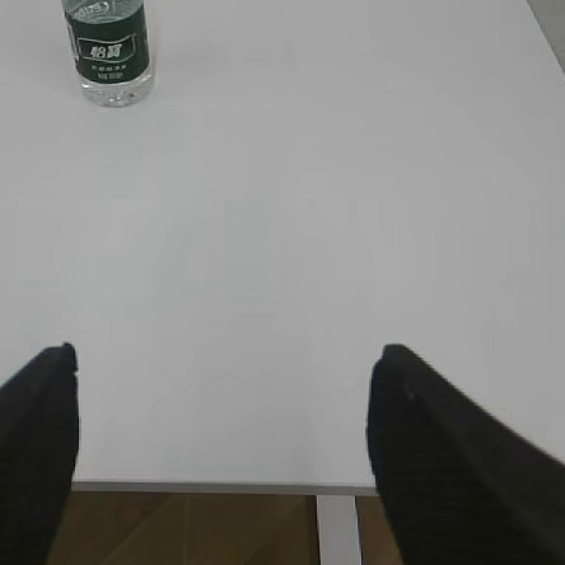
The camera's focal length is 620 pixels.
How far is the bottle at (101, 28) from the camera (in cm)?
45.9
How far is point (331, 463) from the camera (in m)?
0.338
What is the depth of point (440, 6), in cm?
61.4
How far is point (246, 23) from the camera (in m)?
0.592
